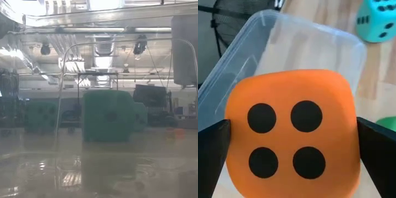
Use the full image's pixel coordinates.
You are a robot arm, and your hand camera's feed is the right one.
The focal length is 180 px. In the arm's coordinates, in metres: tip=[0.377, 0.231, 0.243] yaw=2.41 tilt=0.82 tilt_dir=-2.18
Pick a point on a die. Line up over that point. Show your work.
Die: pixel (291, 145)
Where the gripper would land: (295, 128)
Error right in the picture ≈ -0.003 m
Error up in the picture ≈ -0.012 m
Picture right, in the arm's axes = (cos(yaw), sin(yaw)) = (cos(2.41), sin(2.41)) = (-0.744, 0.668)
Picture up, in the arm's axes = (-sin(yaw), cos(yaw)) = (-0.668, -0.744)
Move = error right × picture right + error up × picture up = -0.003 × (-0.744, 0.668) + (-0.012) × (-0.668, -0.744) = (0.010, 0.007) m
Goal = tip + move = (0.377, 0.231) + (0.010, 0.007) = (0.387, 0.238) m
Distance to move = √(0.010² + 0.007²) = 0.012 m
Lined up already (within 0.02 m)? 0.012 < 0.02, so yes
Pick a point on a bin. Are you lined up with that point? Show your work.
Bin: pixel (214, 82)
Where the gripper would land: (295, 128)
Error right in the picture ≈ -0.114 m
Error up in the picture ≈ 0.097 m
Picture right, in the arm's axes = (cos(yaw), sin(yaw)) = (cos(2.41), sin(2.41)) = (-0.744, 0.668)
Picture up, in the arm's axes = (-sin(yaw), cos(yaw)) = (-0.668, -0.744)
Move = error right × picture right + error up × picture up = -0.114 × (-0.744, 0.668) + 0.097 × (-0.668, -0.744) = (0.020, -0.148) m
Goal = tip + move = (0.377, 0.231) + (0.020, -0.148) = (0.397, 0.083) m
Distance to move = √(0.020² + (-0.148)²) = 0.149 m
Lined up (within 0.02 m)? 0.149 ≥ 0.02, so no
